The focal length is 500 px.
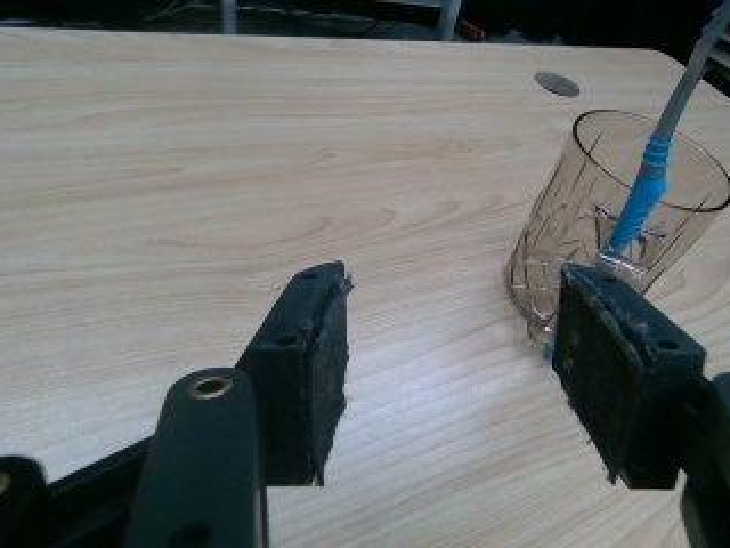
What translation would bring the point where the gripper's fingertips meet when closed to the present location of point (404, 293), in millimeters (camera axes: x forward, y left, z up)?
(160, -4, -3)

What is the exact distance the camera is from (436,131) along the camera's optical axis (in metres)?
0.388

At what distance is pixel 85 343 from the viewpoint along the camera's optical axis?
8.77 inches

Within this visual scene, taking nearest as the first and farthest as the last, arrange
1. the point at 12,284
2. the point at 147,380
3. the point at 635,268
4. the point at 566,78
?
the point at 635,268
the point at 147,380
the point at 12,284
the point at 566,78

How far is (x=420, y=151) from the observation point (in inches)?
14.37

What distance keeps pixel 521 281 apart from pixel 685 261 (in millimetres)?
155

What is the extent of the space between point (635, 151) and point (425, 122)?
18.1 centimetres

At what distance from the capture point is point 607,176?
200 mm

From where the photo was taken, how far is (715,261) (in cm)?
33.9

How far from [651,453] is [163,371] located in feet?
0.649

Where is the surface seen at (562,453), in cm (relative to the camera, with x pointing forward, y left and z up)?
(22.2, -9.2, -8.3)

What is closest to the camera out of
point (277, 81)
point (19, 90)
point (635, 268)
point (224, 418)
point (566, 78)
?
point (224, 418)

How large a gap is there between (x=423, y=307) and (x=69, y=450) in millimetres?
167

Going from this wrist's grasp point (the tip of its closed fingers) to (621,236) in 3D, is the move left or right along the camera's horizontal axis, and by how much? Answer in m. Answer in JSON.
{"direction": "right", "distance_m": 0.084}

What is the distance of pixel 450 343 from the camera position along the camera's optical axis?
254 millimetres

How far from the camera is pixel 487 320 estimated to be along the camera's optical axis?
268mm

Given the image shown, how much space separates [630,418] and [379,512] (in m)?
0.146

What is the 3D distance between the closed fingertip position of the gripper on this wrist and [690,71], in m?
0.118

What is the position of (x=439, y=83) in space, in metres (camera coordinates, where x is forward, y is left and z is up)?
(0.444, -0.068, 0.173)

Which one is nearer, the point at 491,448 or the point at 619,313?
the point at 619,313

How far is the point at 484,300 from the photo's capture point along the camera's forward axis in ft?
0.913

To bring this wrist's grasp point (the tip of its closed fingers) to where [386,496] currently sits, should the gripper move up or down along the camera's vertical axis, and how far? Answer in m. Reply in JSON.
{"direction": "down", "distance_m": 0.082}

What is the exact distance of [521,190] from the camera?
356 mm

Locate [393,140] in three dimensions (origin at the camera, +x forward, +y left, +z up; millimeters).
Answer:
(369, -22, 99)

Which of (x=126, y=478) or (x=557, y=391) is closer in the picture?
(x=126, y=478)

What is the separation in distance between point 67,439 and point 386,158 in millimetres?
248

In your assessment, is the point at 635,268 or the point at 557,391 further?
the point at 557,391
